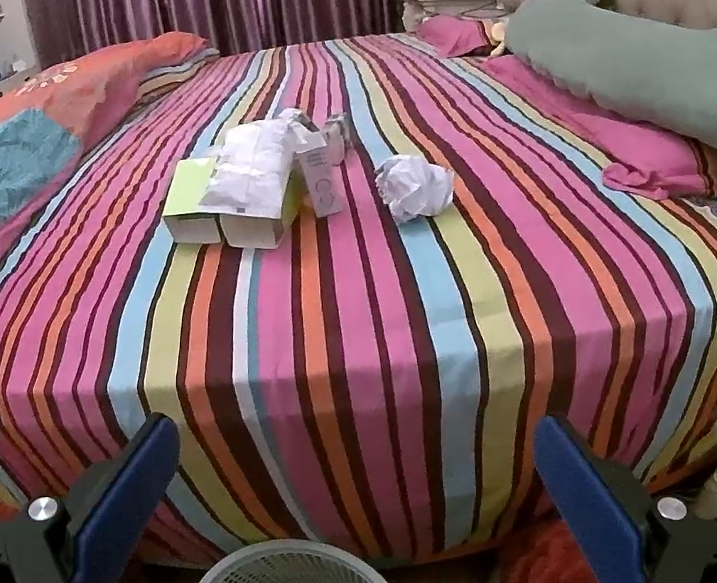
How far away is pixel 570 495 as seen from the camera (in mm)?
86

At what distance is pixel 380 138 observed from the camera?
61.0 centimetres

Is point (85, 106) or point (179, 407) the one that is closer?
point (179, 407)

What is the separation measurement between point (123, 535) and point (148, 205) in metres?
0.55

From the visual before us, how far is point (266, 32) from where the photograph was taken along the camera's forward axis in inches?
95.61

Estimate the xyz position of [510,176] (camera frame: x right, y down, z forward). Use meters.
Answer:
(0.185, -0.140, 0.495)

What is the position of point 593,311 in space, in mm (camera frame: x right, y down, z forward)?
(195, 17, 324)

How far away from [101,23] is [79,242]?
278.4cm

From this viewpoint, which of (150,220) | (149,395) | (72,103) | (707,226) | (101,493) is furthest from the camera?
(72,103)

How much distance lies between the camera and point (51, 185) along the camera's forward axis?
24.70 inches

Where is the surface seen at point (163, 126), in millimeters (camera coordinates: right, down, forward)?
(-411, -348, 811)

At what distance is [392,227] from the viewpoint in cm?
43.1

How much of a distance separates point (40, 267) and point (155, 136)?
1.360 feet

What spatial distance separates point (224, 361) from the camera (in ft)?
1.08

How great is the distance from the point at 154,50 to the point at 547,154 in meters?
1.15

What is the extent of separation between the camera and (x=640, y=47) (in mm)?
483

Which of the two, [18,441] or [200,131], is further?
[200,131]

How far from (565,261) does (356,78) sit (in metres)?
0.75

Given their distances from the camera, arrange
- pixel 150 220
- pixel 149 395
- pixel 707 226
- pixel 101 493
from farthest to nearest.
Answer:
pixel 150 220 → pixel 707 226 → pixel 149 395 → pixel 101 493

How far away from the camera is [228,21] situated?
7.727ft

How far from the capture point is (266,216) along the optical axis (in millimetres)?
384

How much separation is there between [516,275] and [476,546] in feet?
1.26
